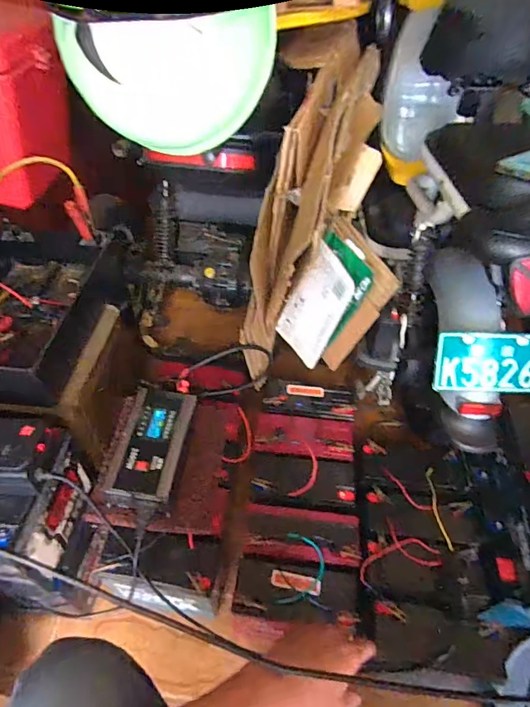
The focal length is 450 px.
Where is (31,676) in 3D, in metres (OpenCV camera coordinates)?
(-0.211, 0.292, 0.406)

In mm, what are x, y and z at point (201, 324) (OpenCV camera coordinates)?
(-164, -75, 1163)

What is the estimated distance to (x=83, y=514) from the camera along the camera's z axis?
70.2cm

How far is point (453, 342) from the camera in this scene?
2.183 ft

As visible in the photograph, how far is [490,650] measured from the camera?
623mm

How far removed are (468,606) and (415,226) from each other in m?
0.60

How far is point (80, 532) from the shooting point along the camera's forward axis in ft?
2.31

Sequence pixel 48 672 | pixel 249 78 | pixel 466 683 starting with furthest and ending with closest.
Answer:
pixel 466 683 > pixel 249 78 > pixel 48 672

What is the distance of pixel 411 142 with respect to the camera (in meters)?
1.03

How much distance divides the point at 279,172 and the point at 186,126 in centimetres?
15.9

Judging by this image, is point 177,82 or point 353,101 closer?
point 177,82

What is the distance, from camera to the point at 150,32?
53.0cm

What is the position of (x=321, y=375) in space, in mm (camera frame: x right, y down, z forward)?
(140, 55, 1106)

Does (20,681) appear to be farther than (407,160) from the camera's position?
No

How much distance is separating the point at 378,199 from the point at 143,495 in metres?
0.86

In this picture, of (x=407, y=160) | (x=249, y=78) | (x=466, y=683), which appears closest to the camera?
(x=249, y=78)

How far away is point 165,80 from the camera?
1.838 feet

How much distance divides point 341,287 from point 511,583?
1.688ft

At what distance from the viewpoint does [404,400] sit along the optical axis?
0.94 meters

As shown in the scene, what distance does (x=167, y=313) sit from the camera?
3.759ft

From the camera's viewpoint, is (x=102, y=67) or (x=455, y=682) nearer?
(x=102, y=67)

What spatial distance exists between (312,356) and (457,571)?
419mm

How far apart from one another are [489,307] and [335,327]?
0.25m
